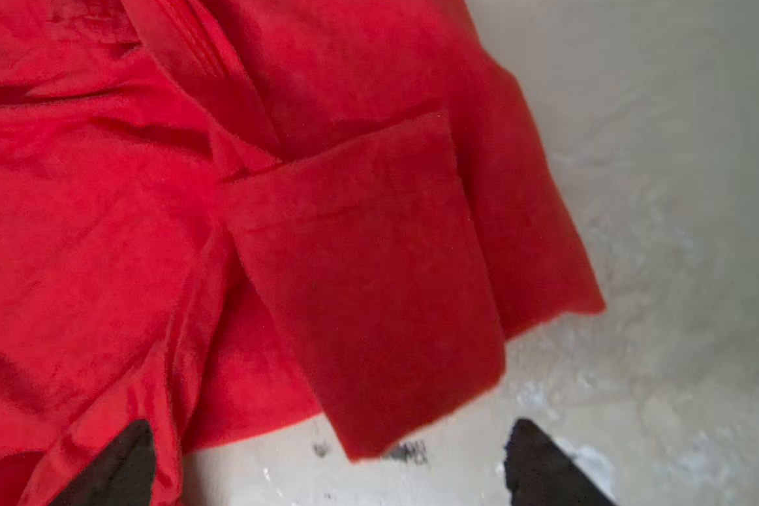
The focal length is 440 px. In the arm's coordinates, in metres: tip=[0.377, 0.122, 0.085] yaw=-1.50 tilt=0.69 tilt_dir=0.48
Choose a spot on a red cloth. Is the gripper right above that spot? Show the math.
Red cloth: at (126, 125)
Where the gripper would land: (367, 408)
Error right in the picture ≈ -0.112 m
Error up in the picture ≈ 0.100 m
Picture right, in the arm's axes = (cos(yaw), sin(yaw)) = (cos(-1.50), sin(-1.50)) = (0.071, -0.997)
Picture up, in the arm's axes = (-sin(yaw), cos(yaw)) = (0.997, 0.071)
Move = error right * picture right + error up * picture up = -0.112 * (0.071, -0.997) + 0.100 * (0.997, 0.071) = (0.092, 0.119) m
Goal = tip + move = (0.377, 0.122) + (0.092, 0.119) = (0.469, 0.241) m
Length of the move = sqrt(0.092^2 + 0.119^2) = 0.150 m
Lined up (within 0.02 m)? 0.150 >= 0.02, so no
